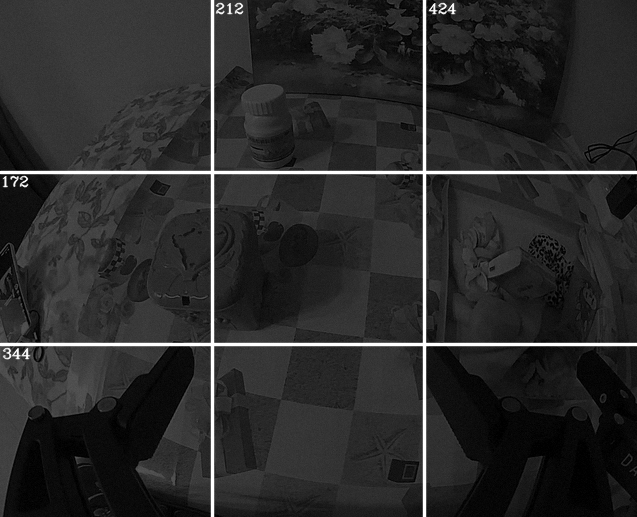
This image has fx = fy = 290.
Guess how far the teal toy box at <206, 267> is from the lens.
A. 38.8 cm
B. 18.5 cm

B

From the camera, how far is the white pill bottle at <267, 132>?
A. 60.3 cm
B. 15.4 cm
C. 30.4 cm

C

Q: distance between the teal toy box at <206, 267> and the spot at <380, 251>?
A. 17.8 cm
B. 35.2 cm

A

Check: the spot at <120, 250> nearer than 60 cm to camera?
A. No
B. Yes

B

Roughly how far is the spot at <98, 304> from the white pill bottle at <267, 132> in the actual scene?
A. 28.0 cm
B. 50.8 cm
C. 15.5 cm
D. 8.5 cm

A

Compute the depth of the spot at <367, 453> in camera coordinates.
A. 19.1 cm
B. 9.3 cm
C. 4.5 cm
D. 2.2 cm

A

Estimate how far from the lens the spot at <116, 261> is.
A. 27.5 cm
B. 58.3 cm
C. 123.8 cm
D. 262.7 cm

A

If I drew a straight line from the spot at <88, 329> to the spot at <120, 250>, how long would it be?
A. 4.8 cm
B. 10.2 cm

B

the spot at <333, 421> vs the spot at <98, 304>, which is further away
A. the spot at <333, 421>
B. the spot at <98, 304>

B

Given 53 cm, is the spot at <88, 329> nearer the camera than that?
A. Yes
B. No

A

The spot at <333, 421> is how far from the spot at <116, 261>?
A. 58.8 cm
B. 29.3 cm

B

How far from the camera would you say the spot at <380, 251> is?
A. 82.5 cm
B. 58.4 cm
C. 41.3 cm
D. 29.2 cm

D

